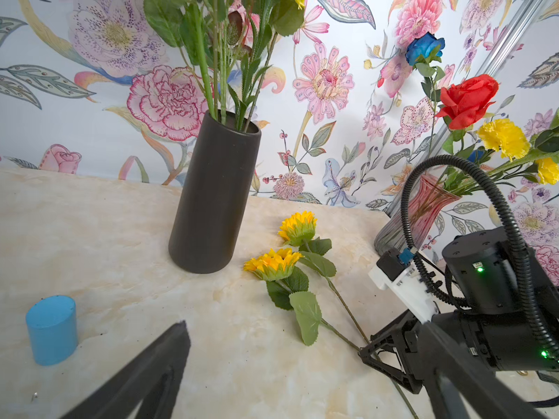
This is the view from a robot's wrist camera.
Which side of the black vase at x=217, y=182, left or right from the camera's view, is nearer to the small blue cylinder at x=52, y=315 for a hand to reach in? left
If the small blue cylinder at x=52, y=315 should be pushed away from the yellow pompom flower at x=273, y=265, do the fingers go on its right or left side in the camera image? right
If a sonar at the camera pinged, whose echo would come back last, the small blue cylinder at x=52, y=315 or the yellow pompom flower at x=273, y=265? the yellow pompom flower
Looking from the bottom of the picture upward, is the small blue cylinder at x=52, y=315 seen later than the black vase at x=217, y=182? no
